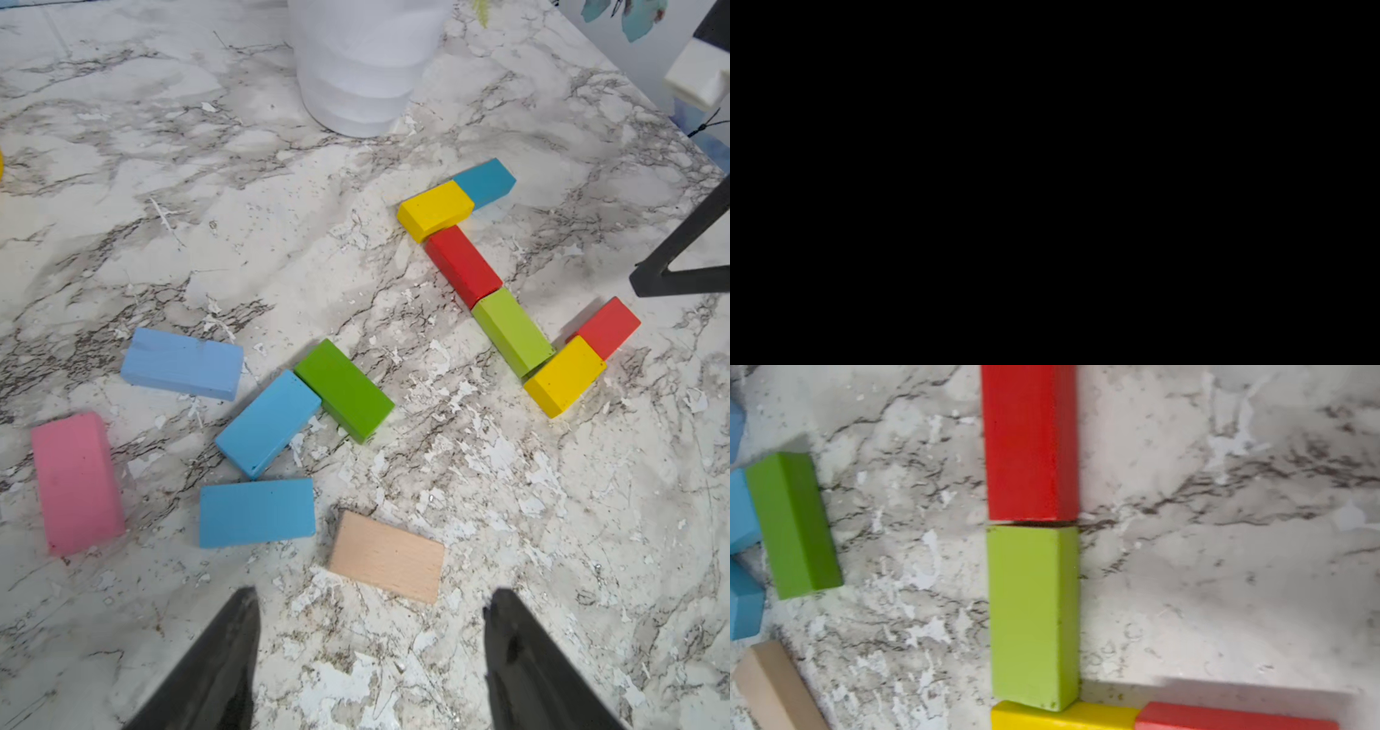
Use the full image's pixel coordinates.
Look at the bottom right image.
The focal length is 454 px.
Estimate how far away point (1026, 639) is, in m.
0.16
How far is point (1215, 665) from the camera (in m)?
0.15
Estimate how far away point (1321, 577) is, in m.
0.13
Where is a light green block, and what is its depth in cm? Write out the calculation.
Location: (1033, 615)
Opposite edges: (1032, 526), (1035, 708)
Size in the image = √((1035 − 1032)² + (708 − 526)²) = 182 px
Physical size ≈ 6.0 cm
Distance = focal length × physical size / size in the image = 454 × 6.0 / 182 = 15.0 cm
